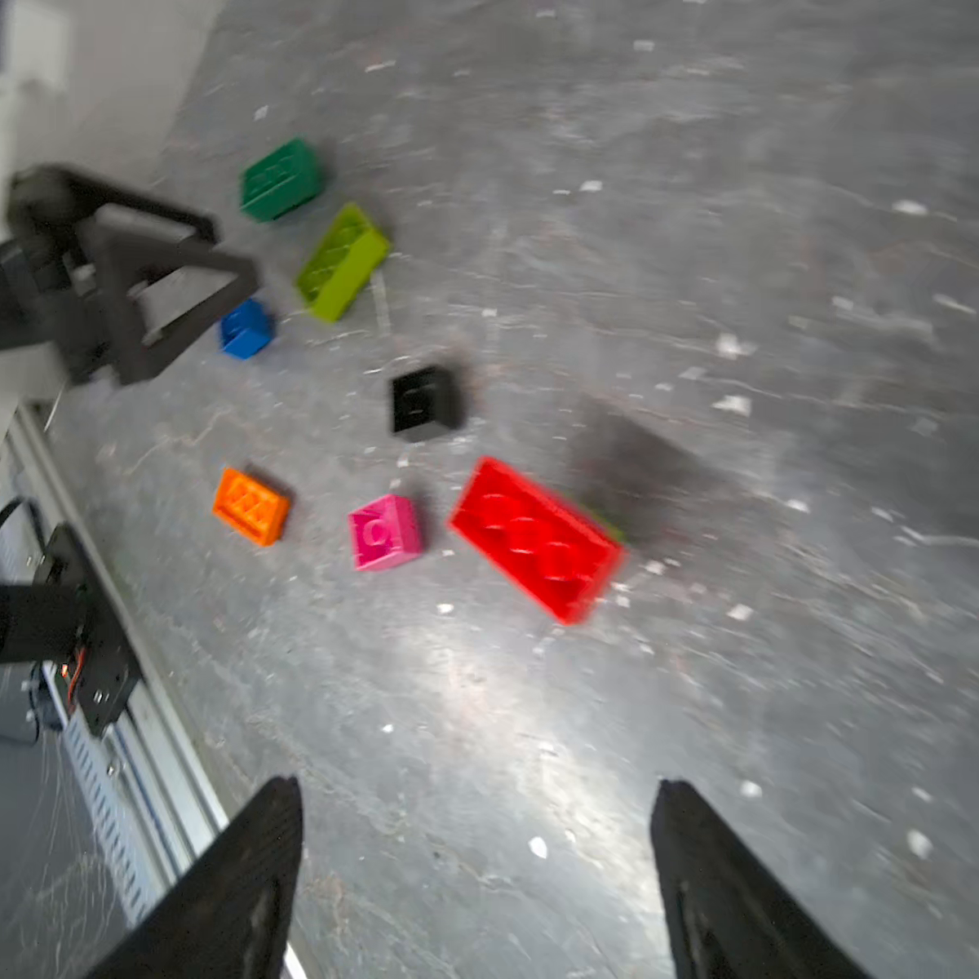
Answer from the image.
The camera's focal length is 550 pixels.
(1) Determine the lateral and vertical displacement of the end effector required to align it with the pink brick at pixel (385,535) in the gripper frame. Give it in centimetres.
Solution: 5.7 to the left, then 6.5 down
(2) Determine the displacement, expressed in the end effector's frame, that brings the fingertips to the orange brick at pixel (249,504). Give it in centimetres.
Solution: 16.6 to the left, then 8.8 down, then 27.0 forward
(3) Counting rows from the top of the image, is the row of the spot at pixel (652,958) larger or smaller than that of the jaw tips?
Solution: larger
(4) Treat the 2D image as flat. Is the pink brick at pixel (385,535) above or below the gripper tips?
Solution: above
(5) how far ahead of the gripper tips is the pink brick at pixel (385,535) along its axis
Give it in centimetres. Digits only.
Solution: 19.3
